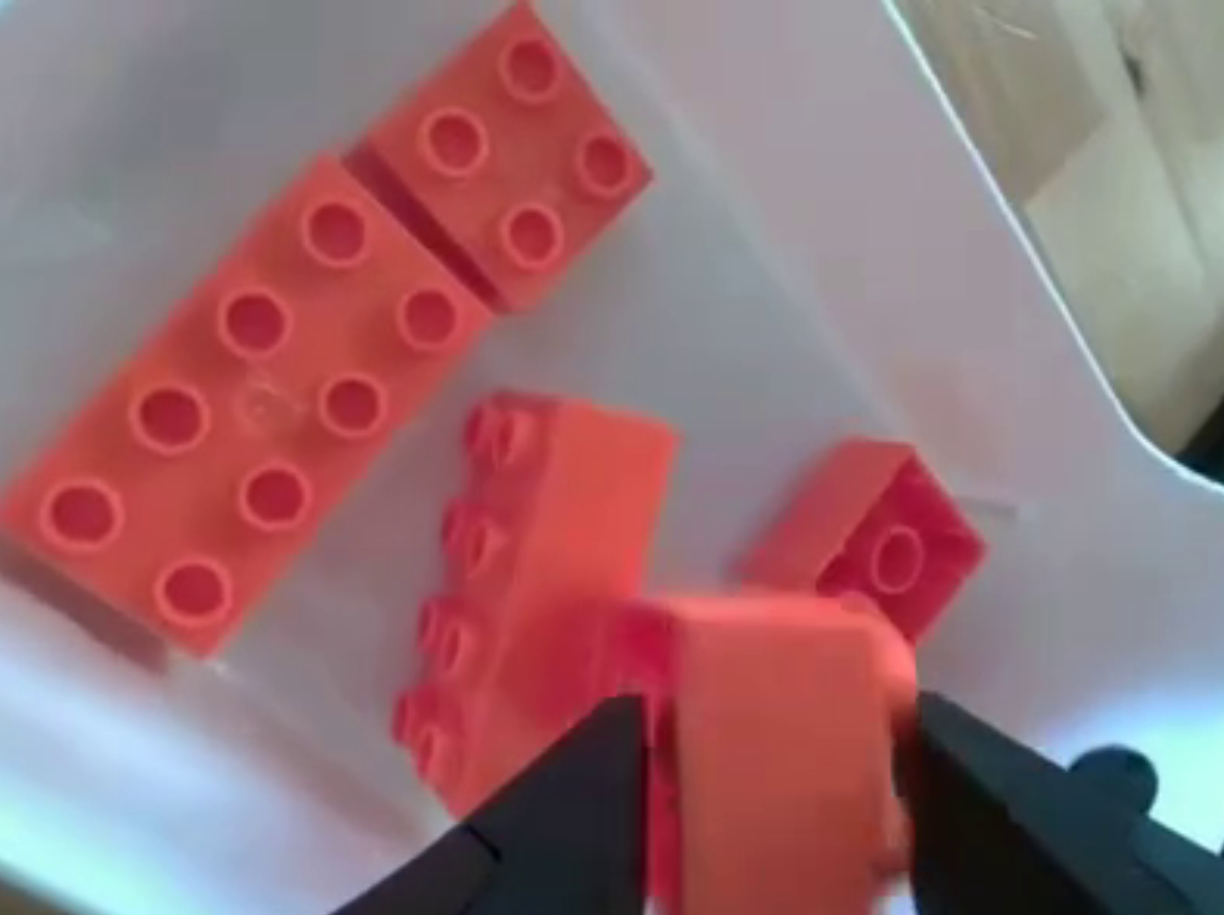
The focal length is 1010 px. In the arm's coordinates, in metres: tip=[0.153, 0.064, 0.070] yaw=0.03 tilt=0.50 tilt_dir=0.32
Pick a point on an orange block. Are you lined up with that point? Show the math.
Orange block: at (552, 515)
Spot straight below the gripper: (782, 737)
Gap right in the picture ~ -0.007 m
Gap up in the picture ~ 0.017 m
Picture right, in the arm's axes = (cos(yaw), sin(yaw)) = (cos(0.03), sin(0.03)) = (1.000, 0.030)
Picture up, in the arm's axes = (-sin(yaw), cos(yaw)) = (-0.030, 1.000)
Move = gap right * picture right + gap up * picture up = -0.007 * (1.000, 0.030) + 0.017 * (-0.030, 1.000) = (-0.008, 0.017) m
Target = tip + move = (0.153, 0.064) + (-0.008, 0.017) = (0.145, 0.081) m
Distance to move = sqrt((-0.008)**2 + 0.017**2) = 0.019 m
Lined up (within 0.02 m)? 0.019 < 0.02, so yes
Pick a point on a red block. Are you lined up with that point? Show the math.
Red block: at (870, 533)
Spot straight below the gripper: (782, 737)
Gap right in the picture ~ 0.062 m
Gap up in the picture ~ 0.005 m
Picture right, in the arm's axes = (cos(yaw), sin(yaw)) = (cos(0.03), sin(0.03)) = (1.000, 0.030)
Picture up, in the arm's axes = (-sin(yaw), cos(yaw)) = (-0.030, 1.000)
Move = gap right * picture right + gap up * picture up = 0.062 * (1.000, 0.030) + 0.005 * (-0.030, 1.000) = (0.062, 0.007) m
Target = tip + move = (0.153, 0.064) + (0.062, 0.007) = (0.215, 0.071) m
Distance to move = sqrt(0.062**2 + 0.007**2) = 0.062 m
Lined up (within 0.02 m)? 0.062 >= 0.02, so no
